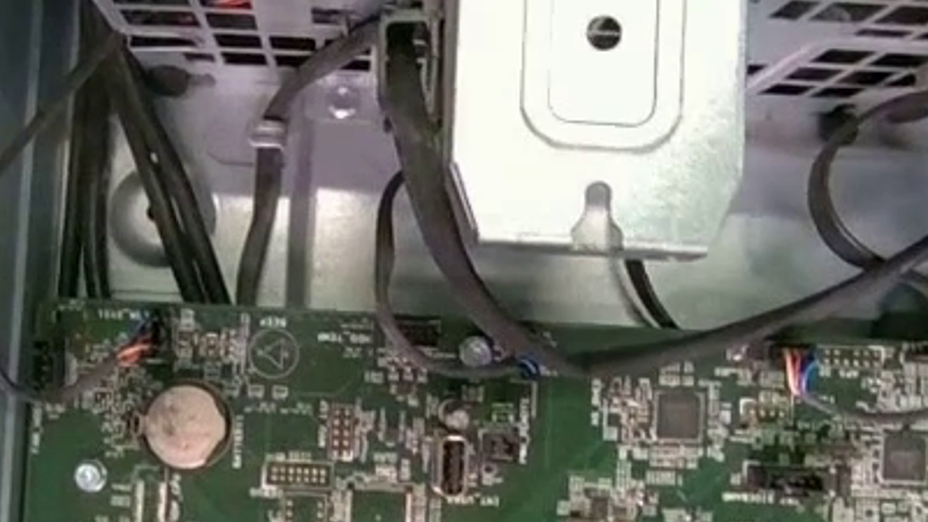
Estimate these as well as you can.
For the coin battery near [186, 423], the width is 0.022 meters.
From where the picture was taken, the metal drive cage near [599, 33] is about 0.156 meters away.
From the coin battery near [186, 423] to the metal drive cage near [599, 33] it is 0.130 meters.
